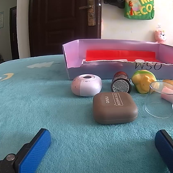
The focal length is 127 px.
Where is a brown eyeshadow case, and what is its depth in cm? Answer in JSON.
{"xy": [115, 108], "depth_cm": 12.4}
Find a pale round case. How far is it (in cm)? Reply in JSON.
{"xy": [86, 85], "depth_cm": 17.1}
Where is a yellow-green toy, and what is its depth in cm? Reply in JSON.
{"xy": [143, 82], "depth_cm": 17.6}
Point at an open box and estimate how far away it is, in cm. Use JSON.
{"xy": [130, 70], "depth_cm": 22.8}
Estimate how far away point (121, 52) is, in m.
0.411
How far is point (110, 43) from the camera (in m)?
0.404
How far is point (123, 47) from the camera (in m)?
0.412
